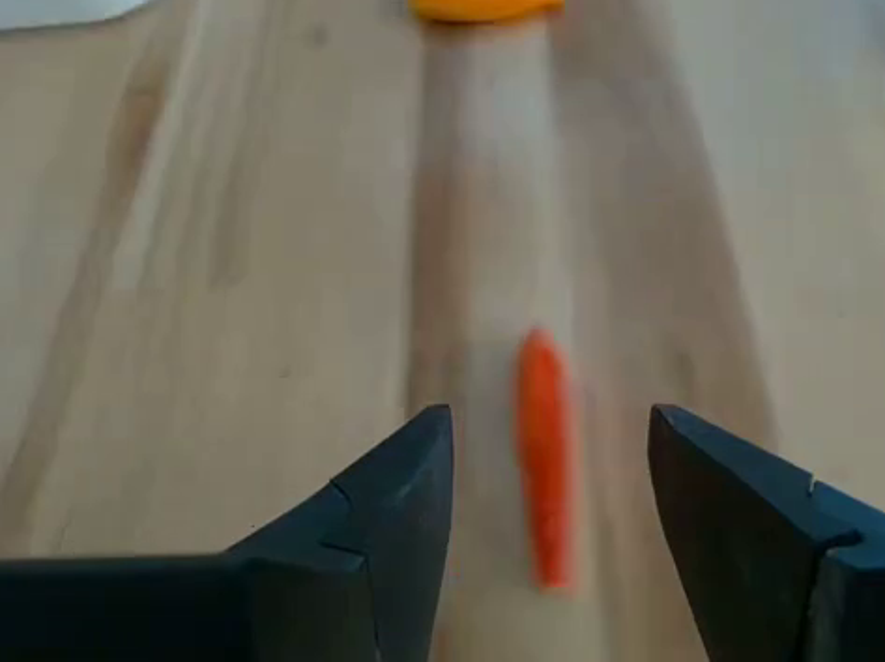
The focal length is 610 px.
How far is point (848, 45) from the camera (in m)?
0.20
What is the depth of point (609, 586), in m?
0.13
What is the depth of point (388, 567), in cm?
6.3
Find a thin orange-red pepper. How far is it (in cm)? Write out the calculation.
Location: (541, 459)
Edge pixels: (540, 327), (555, 587)
Span in the image = sqrt((555 - 540)^2 + (587 - 327)^2) = 260 px
Actual span ≈ 5.7 cm
Depth = focal length * actual span / span in the image = 610 * 5.7 / 260 = 13.4 cm
